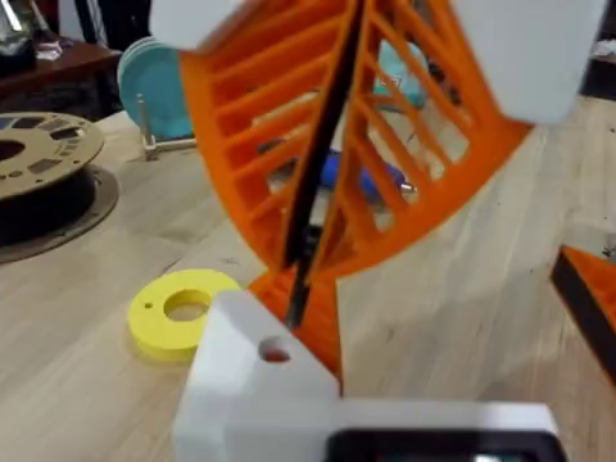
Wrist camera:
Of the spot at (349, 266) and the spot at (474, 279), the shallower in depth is the spot at (349, 266).
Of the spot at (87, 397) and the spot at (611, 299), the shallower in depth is the spot at (611, 299).
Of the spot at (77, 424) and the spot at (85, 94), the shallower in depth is the spot at (77, 424).
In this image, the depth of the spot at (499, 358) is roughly 350 millimetres.
